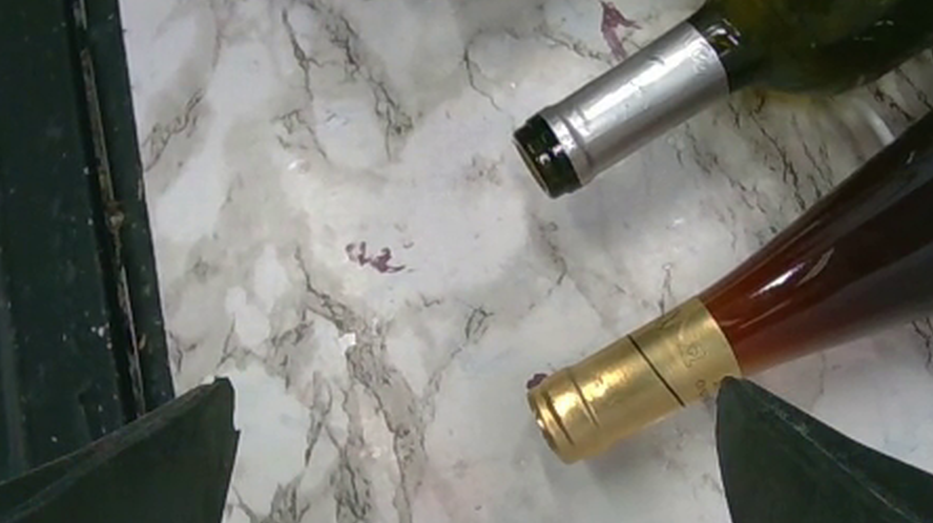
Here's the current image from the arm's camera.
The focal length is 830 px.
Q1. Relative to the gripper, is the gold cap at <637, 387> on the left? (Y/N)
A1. N.

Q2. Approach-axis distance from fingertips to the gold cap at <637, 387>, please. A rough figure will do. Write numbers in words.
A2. Two inches.

